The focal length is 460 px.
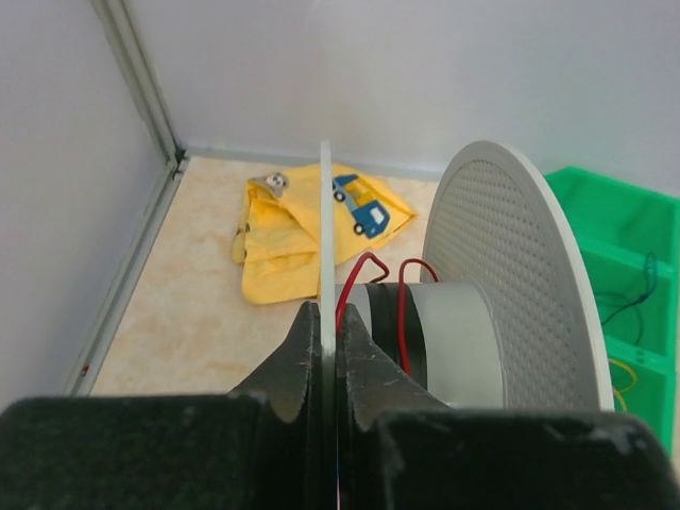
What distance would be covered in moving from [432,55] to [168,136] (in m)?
0.419

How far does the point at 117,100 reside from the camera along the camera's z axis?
60.1 cm

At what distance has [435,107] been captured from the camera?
628 mm

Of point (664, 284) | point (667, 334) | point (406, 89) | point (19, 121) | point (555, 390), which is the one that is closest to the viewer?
point (555, 390)

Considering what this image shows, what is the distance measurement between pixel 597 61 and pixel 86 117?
2.015 feet

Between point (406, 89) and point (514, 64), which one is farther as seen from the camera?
point (406, 89)

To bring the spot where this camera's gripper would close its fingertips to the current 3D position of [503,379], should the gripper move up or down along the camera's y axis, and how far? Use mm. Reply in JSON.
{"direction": "down", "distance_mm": 23}

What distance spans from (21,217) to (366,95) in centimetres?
43.6

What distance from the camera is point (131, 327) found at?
56.0cm

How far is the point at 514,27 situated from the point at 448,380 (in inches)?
19.86

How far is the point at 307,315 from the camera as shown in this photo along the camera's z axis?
0.429 feet

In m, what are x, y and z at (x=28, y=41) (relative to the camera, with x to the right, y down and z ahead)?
(-0.306, -0.209, 0.440)

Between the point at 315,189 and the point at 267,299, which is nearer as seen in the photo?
the point at 267,299

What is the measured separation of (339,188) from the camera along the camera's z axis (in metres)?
0.655

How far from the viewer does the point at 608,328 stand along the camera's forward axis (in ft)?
1.850

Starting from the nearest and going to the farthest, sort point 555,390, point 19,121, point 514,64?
point 555,390 < point 19,121 < point 514,64

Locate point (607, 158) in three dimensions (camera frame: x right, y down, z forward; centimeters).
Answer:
(38.4, -13.8, 66.2)

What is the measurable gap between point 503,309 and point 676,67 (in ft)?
1.848

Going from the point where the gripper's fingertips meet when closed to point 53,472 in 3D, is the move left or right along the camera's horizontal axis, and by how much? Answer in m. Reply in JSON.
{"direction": "left", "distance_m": 0.017}

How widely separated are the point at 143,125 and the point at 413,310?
2.101ft

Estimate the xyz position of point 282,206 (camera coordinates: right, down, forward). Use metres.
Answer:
(-0.079, -0.066, 0.625)

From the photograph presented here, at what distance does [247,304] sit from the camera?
1.905 feet

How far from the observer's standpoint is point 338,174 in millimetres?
674

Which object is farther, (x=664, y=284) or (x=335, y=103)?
(x=335, y=103)

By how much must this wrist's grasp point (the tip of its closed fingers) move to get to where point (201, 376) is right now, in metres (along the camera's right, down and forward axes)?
(-0.159, 0.122, 0.380)

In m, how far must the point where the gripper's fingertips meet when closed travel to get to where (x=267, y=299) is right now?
0.426

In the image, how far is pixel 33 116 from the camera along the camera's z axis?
18.15 inches
